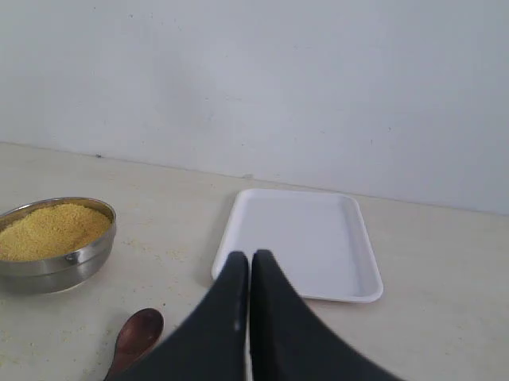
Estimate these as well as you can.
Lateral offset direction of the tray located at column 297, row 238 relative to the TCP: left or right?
right
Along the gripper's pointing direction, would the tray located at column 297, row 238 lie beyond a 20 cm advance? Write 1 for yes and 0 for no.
1
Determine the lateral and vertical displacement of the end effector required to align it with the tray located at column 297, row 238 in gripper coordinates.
right by 6.8 cm; down by 20.5 cm
